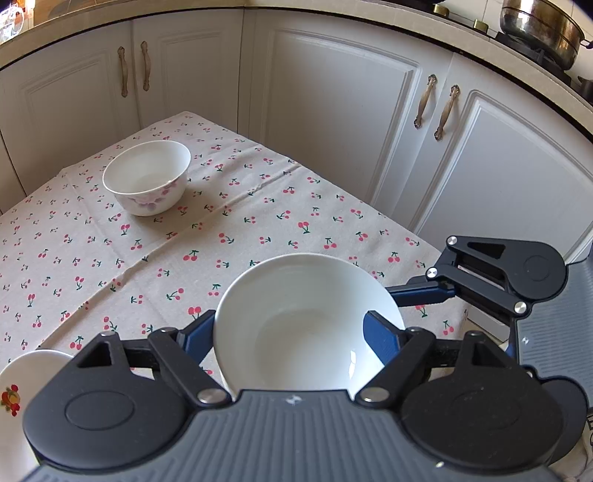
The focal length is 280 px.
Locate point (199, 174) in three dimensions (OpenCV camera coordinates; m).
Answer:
(-0.128, -0.102, 0.352)

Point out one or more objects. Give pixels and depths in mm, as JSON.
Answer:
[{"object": "plain white bowl", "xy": [308, 326], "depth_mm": 165}, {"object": "smaller flowered bowl", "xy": [146, 178], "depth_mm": 319}]

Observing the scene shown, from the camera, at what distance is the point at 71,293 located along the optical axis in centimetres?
21.7

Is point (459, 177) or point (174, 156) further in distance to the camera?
point (459, 177)

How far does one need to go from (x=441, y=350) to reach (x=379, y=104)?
664mm

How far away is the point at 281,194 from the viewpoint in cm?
34.1

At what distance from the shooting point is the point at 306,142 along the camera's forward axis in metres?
0.815

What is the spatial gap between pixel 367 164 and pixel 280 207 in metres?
0.495

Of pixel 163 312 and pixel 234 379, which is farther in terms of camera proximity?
pixel 163 312

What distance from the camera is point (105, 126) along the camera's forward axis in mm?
542

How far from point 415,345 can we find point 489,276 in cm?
9.5

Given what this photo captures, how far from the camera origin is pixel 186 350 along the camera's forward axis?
100 mm

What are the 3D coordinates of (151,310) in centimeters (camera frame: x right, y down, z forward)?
(-13.0, 5.5, 22.3)

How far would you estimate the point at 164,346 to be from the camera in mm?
85

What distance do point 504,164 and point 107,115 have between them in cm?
95.9

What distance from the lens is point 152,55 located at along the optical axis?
0.516 meters

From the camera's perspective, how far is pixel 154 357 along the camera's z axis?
85mm

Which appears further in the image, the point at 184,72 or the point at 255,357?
the point at 184,72
